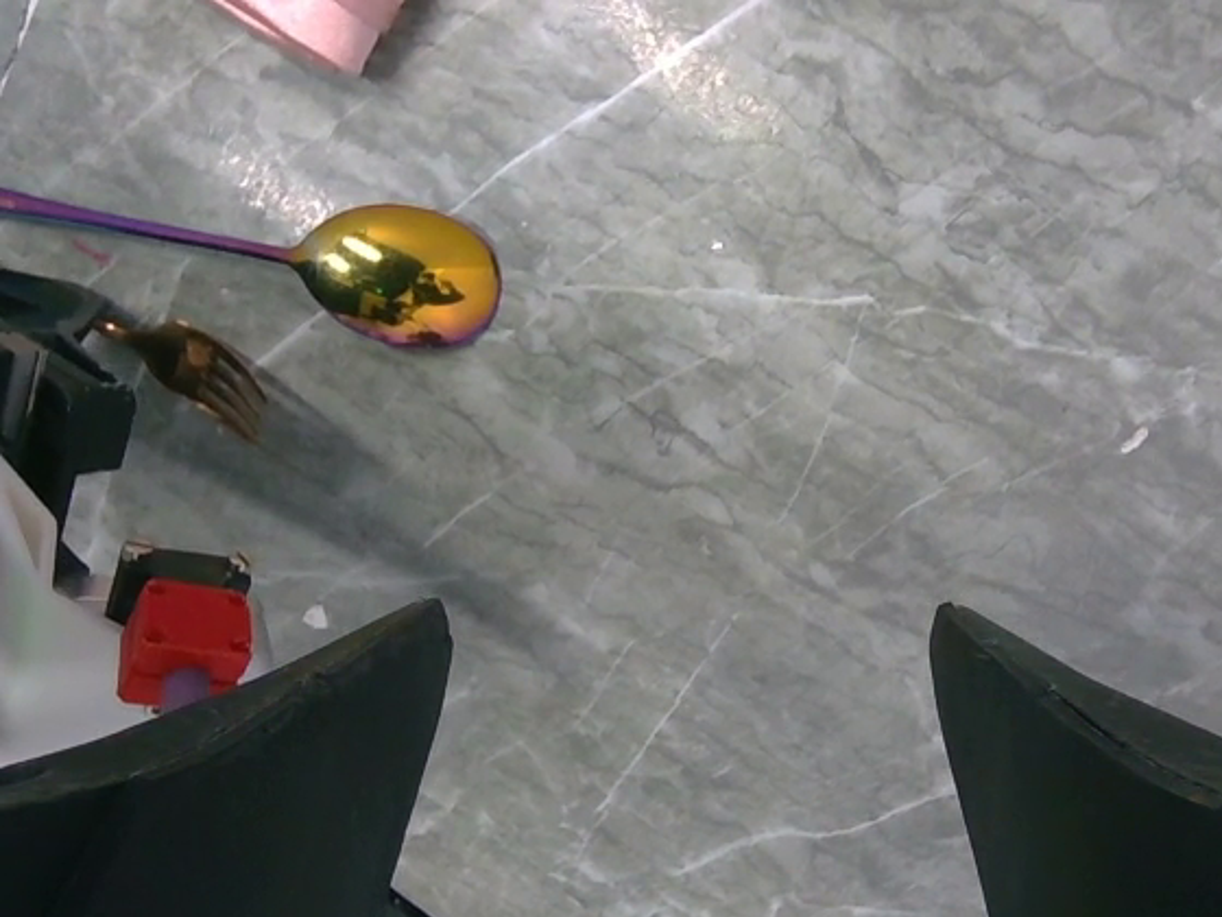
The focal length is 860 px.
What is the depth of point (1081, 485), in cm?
24.3
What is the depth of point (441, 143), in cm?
24.8
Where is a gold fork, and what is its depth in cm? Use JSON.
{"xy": [197, 365], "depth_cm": 27.3}
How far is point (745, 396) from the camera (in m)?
0.251
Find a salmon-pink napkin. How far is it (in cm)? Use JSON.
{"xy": [337, 33], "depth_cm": 22.6}
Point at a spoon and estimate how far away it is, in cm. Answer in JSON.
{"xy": [404, 274], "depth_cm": 24.4}
